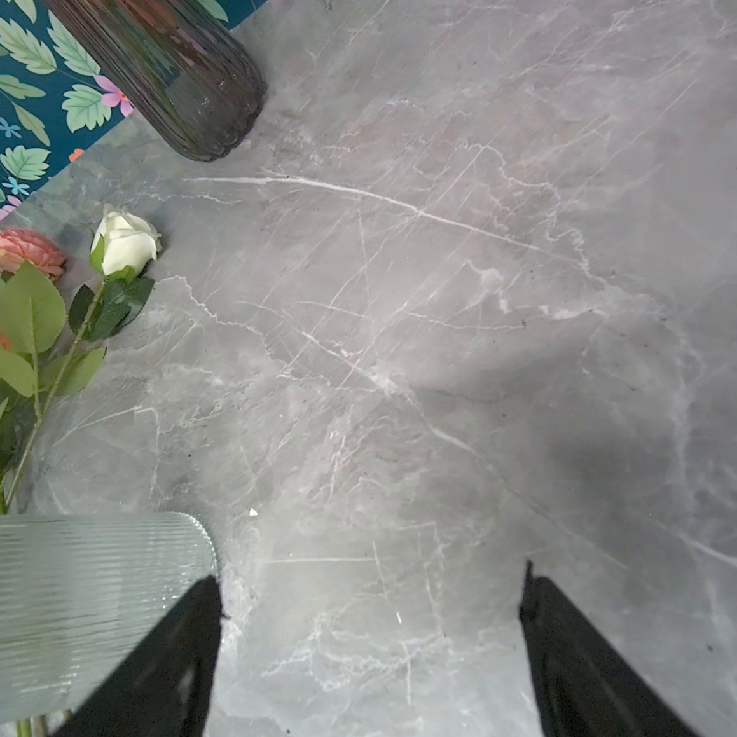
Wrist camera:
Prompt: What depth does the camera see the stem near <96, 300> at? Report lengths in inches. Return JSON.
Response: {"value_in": 14.1}

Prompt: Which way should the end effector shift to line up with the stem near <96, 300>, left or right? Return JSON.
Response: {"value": "left"}

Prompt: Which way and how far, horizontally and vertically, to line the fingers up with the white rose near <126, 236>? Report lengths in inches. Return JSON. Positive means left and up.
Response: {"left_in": 7.7, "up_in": 0.4}

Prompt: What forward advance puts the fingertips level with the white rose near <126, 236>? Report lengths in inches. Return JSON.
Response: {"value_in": 11.6}

